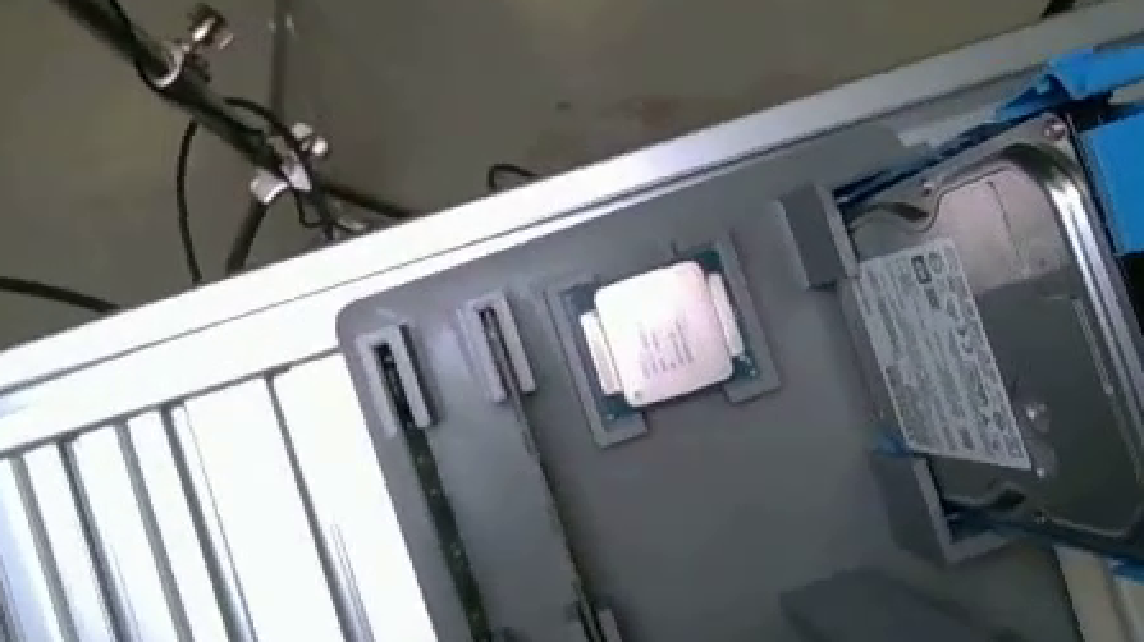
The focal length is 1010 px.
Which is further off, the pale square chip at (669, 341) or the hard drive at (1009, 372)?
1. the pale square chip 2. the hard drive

1

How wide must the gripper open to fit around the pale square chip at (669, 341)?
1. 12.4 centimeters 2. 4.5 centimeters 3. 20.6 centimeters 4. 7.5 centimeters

2

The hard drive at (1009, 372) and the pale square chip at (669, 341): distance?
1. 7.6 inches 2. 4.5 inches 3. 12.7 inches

2

